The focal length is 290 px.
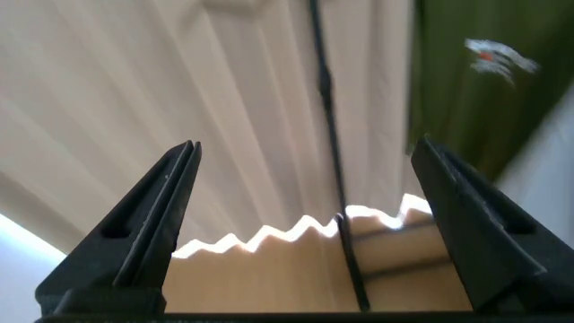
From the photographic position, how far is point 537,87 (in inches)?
22.50

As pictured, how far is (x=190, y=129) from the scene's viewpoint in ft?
2.901

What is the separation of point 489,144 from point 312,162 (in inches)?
20.14

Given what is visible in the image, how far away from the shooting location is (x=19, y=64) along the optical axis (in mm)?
707

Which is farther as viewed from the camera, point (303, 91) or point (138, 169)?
point (138, 169)

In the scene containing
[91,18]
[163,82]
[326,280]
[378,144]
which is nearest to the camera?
[91,18]

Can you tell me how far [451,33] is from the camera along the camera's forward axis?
2.123ft

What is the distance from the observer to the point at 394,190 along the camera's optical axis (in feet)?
3.541

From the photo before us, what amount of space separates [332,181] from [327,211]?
0.167 m

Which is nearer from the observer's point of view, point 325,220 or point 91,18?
point 91,18

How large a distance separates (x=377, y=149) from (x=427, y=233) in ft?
1.549

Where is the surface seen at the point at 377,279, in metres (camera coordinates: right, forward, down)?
(0.356, 1.111, 0.447)

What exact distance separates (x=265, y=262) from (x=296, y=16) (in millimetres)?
991

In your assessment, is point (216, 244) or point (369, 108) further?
point (216, 244)

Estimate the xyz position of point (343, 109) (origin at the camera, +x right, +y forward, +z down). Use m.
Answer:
(0.191, 0.938, -0.162)

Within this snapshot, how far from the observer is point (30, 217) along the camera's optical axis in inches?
45.60

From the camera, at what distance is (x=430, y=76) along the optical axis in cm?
75.2

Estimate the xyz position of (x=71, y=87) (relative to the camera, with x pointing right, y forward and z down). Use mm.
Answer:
(-547, 772, -189)

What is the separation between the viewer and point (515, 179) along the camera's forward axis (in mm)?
733

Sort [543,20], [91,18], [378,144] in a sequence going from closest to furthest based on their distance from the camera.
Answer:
1. [543,20]
2. [91,18]
3. [378,144]

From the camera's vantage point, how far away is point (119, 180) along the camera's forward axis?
1.041 m

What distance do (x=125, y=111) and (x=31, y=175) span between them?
1.560ft

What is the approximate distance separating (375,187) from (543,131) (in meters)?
0.595
